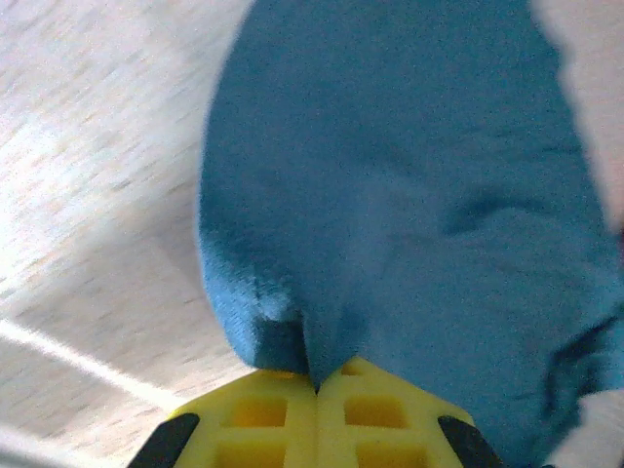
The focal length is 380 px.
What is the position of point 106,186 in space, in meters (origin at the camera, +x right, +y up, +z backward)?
(-0.106, 0.024, -0.194)

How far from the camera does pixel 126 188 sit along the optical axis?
0.652ft

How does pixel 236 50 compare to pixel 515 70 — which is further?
pixel 515 70

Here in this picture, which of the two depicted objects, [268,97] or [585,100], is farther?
[585,100]

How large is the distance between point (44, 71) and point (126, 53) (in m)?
0.037

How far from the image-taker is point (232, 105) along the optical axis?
219mm

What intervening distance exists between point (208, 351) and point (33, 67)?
176 millimetres

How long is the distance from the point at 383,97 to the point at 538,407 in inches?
15.76

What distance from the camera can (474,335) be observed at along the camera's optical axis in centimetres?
37.2

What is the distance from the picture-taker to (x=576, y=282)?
16.23 inches

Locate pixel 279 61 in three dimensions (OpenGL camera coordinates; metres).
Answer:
(-0.020, 0.104, -0.229)

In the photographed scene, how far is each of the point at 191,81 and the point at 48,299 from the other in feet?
0.445

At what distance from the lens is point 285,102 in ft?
0.780

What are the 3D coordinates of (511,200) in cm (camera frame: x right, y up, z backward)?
(19.2, 3.2, -36.2)

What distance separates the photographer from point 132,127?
19.4cm

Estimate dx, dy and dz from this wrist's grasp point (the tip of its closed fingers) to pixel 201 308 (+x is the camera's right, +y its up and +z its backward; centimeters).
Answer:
(-6.9, -1.2, -13.8)

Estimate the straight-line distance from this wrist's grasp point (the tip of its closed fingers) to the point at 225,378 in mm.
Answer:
177

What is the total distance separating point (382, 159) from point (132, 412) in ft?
0.772

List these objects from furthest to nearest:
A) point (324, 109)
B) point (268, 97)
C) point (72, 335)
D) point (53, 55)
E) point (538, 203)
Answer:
1. point (538, 203)
2. point (324, 109)
3. point (268, 97)
4. point (72, 335)
5. point (53, 55)

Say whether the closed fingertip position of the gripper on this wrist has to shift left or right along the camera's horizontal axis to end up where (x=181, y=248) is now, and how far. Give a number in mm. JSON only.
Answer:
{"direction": "left", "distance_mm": 76}

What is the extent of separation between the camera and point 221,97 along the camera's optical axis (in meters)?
0.214

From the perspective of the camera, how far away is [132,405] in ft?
0.729

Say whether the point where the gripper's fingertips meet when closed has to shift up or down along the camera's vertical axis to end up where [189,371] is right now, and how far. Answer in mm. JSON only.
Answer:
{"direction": "down", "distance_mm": 52}

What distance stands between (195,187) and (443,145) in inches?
8.08

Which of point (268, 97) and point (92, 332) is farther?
point (268, 97)

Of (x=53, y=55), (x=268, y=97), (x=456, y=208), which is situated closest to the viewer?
(x=53, y=55)

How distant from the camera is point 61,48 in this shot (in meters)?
0.175
